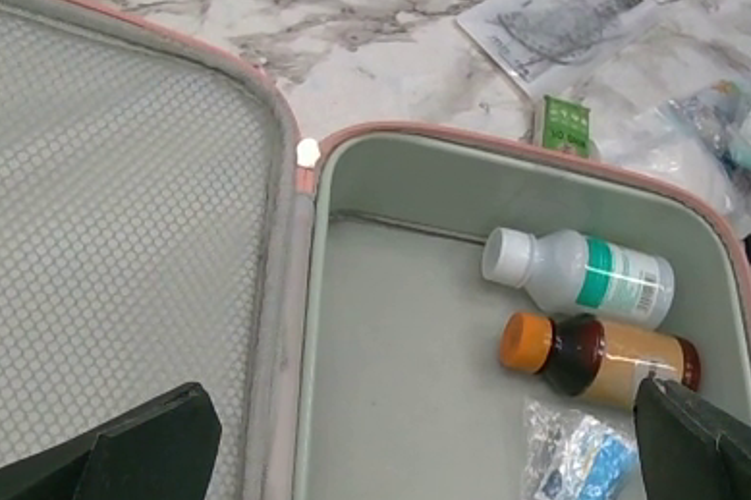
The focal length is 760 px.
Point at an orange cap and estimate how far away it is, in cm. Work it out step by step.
Position in the image: (528, 333)
Endpoints: (520, 369), (531, 316)
Size in pixels = sqrt((531 - 520)^2 + (369 - 316)^2) = 54 px
True size: about 2.7 cm
Distance from the camera = focal length * true size / size in pixels = 760 * 2.7 / 54 = 38.0 cm
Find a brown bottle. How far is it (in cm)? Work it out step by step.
Position in the image: (593, 360)
Endpoints: (501, 338), (699, 382)
Size in pixels = sqrt((699 - 501)^2 + (382 - 338)^2) = 203 px
True size: about 10.5 cm
Distance from the camera = focal length * true size / size in pixels = 760 * 10.5 / 203 = 39.3 cm
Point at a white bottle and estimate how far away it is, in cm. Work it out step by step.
Position in the image: (572, 273)
Endpoints: (484, 261), (675, 288)
Size in pixels = sqrt((675 - 484)^2 + (288 - 261)^2) = 193 px
True size: about 10.4 cm
Distance from the camera = focal length * true size / size in pixels = 760 * 10.4 / 193 = 41.0 cm
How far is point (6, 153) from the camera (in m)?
0.25
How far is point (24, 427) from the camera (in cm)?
22.6
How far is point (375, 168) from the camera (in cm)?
35.9
